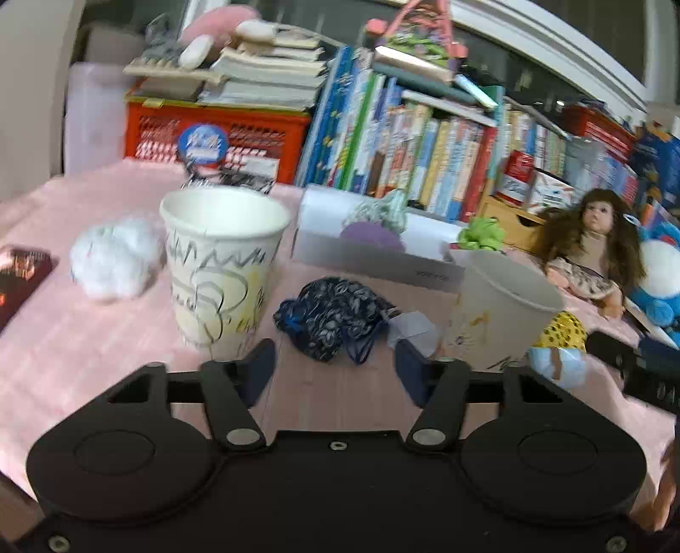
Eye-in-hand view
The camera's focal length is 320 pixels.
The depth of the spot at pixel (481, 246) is 0.375 m.
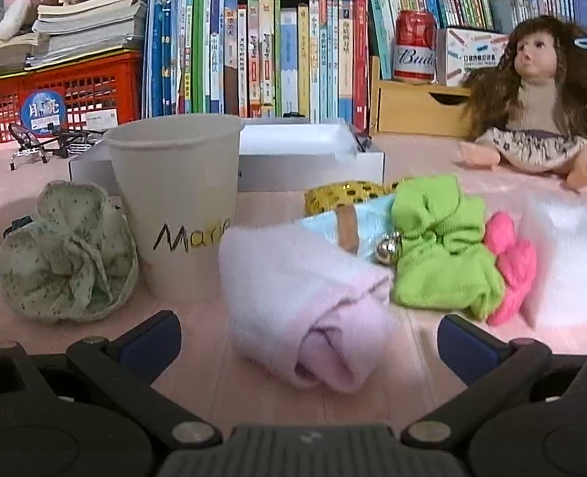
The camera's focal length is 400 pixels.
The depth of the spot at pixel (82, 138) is 0.538 m.
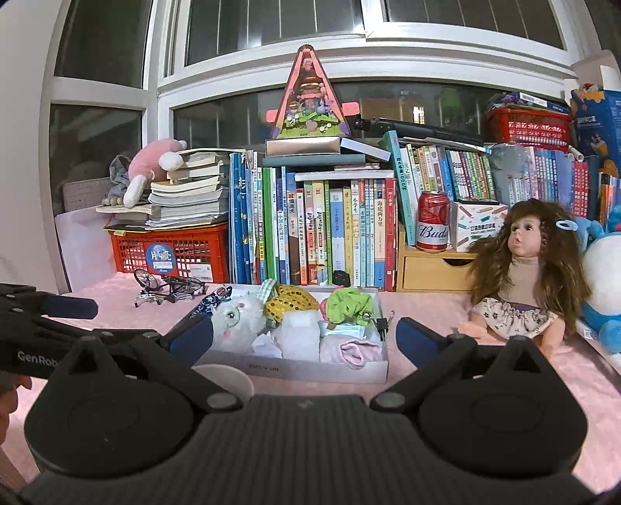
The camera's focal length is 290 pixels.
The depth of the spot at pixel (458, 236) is 0.515 m.
